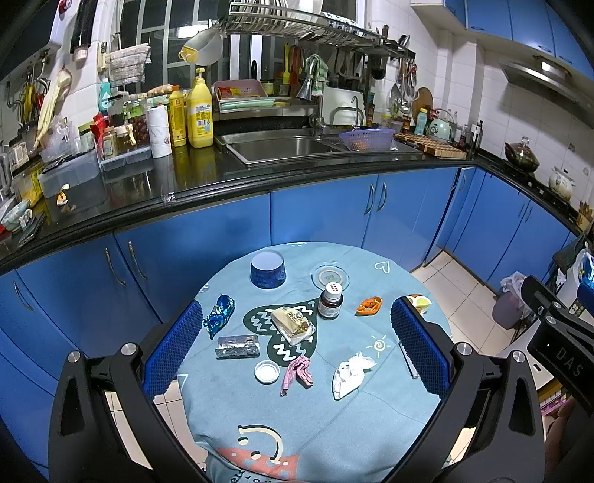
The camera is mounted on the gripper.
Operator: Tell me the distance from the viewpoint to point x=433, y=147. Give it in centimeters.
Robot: 87.4 centimeters
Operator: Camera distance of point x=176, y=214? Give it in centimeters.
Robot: 43.0 centimeters
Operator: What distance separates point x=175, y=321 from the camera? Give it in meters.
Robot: 0.082 meters
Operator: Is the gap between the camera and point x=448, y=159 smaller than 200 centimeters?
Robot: yes
